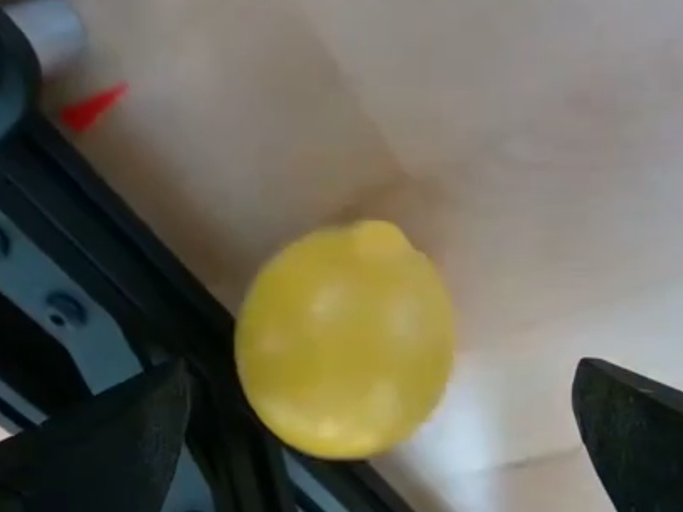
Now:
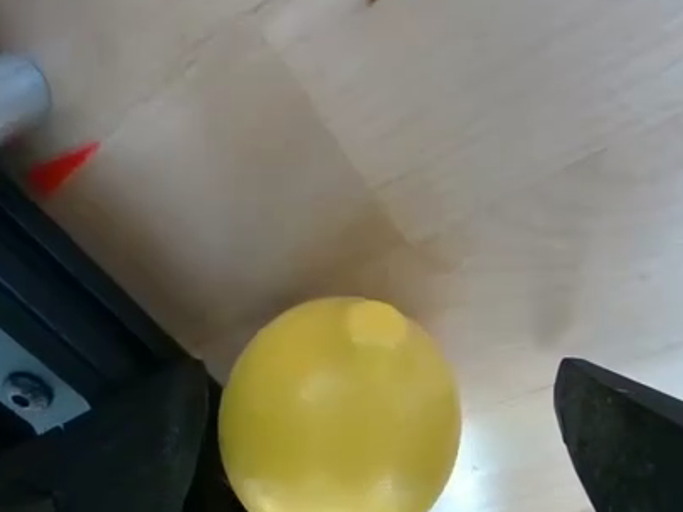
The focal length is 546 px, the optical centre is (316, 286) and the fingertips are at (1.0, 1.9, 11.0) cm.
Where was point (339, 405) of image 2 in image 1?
[346, 319]
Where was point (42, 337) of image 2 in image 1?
[78, 261]
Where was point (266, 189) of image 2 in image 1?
[278, 127]
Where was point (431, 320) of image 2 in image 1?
[432, 252]
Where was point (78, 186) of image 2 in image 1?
[106, 125]
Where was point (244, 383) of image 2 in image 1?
[259, 303]
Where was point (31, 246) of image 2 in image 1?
[65, 179]
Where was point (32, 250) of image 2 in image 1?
[66, 182]
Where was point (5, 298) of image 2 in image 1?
[44, 224]
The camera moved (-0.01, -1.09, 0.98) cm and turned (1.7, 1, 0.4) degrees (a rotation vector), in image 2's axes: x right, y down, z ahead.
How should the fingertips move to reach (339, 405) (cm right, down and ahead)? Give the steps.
Same point in image 1: (346, 319)
Lens distortion: small
Without the rotation = (346, 319) rotated by (-1.7, -1, -0.4) degrees = (337, 335)
Parallax in y = 335 - 405 = -70 px
Pixels from centre = 335 - 286 = 49 px
Depth = (focal length × move down - pixels from centre × move ahead) / parallax = (546 × (-1.09) - 49 × 0.98) / (-70) = (-595.14 - 48.02) / (-70) = -643.16 / (-70) = 9.2 cm
Right of the camera = (x - centre x) × depth / focal length = (339 - 316) × 9.2 / 546 = 0.4 cm
Down from the camera = (y - centre y) × depth / focal length = (405 - 286) × 9.2 / 546 = 2.0 cm
Offset = (right, down, depth) - fingertips = (0.4, 2.0, 9.2) - (1.0, 1.9, 11.0) = (-0.6, 0.1, -1.8) cm
Would the fingertips close on that exact spot? yes
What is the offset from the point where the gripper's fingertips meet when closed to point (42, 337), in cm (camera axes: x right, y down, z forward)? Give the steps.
Same point in image 1: (78, 261)
Lens distortion: small
Without the rotation = (78, 261) rotated by (-1.7, -1, -0.4) degrees = (67, 279)
Parallax in y = 279 - 337 = -58 px
Pixels from centre = 279 - 286 = -7 px
Depth = (focal length × move down - pixels from centre × move ahead) / parallax = (546 × (-1.09) - (-7) × 0.98) / (-58) = (-595.14 - (-6.86)) / (-58) = -588.28 / (-58) = 10.1 cm
Right of the camera = (x - centre x) × depth / focal length = (42 - 316) × 10.1 / 546 = -5.1 cm
Down from the camera = (y - centre y) × depth / focal length = (337 - 286) × 10.1 / 546 = 0.9 cm
Offset = (right, down, depth) - fingertips = (-5.1, 0.9, 10.1) - (1.0, 1.9, 11.0) = (-6.1, -1.0, -0.9) cm
Would the fingertips close on that exact spot? no
